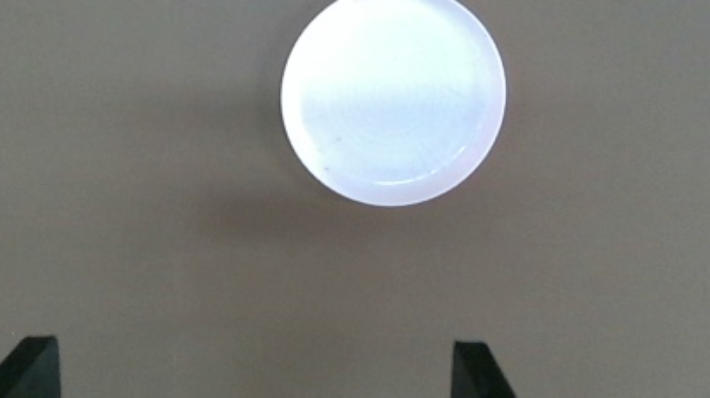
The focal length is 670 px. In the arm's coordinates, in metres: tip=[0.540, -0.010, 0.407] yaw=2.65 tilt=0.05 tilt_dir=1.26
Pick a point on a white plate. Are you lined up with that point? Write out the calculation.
White plate: pixel (392, 94)
Going straight down, the gripper lands at: (283, 108)
Offset right in the picture ≈ 0.091 m
Offset up in the picture ≈ 0.009 m
Picture right, in the arm's axes = (cos(yaw), sin(yaw)) = (cos(2.65), sin(2.65)) = (-0.882, 0.472)
Picture up, in the arm's axes = (-sin(yaw), cos(yaw)) = (-0.472, -0.882)
Move = offset right × picture right + offset up × picture up = 0.091 × (-0.882, 0.472) + 0.009 × (-0.472, -0.882) = (-0.085, 0.035) m
Target = tip + move = (0.540, -0.010) + (-0.085, 0.035) = (0.455, 0.025) m
Distance to move = √((-0.085)² + 0.035²) = 0.092 m
Lined up (within 0.02 m)? 0.092 ≥ 0.02, so no
